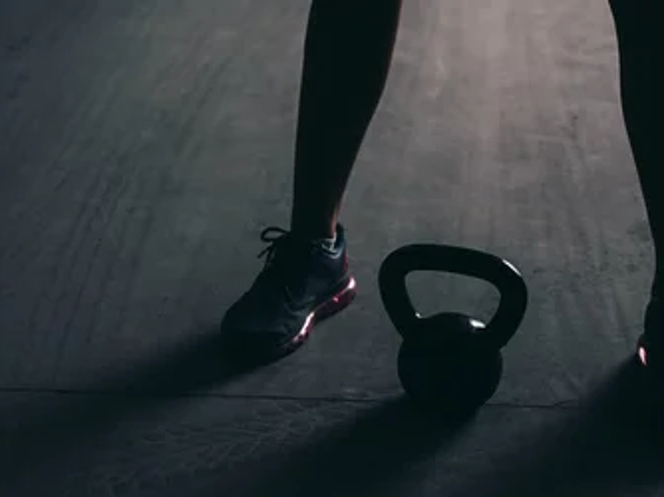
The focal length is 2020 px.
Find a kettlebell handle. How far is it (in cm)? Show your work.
Location: (456, 267)
Edge pixels: (380, 271), (527, 297)
Span in the image = √((527 - 380)² + (297 - 271)²) = 149 px
True span ≈ 21.1 cm
Depth = focal length · true span / span in the image = 2020 · 21.1 / 149 = 286.1 cm
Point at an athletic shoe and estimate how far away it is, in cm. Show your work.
Location: (289, 295)
Edge pixels: (235, 352), (344, 233)
Span in the image = √((344 - 235)² + (352 - 233)²) = 161 px
True span ≈ 25.2 cm
Depth = focal length · true span / span in the image = 2020 · 25.2 / 161 = 316.2 cm
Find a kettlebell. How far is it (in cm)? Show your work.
Location: (452, 336)
Edge pixels: (444, 245), (456, 416)
Span in the image = √((456 - 444)² + (416 - 245)²) = 171 px
True span ≈ 24.7 cm
Depth = focal length · true span / span in the image = 2020 · 24.7 / 171 = 291.8 cm
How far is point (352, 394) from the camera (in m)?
3.05
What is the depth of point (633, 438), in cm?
294.9
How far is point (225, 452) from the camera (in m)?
2.93
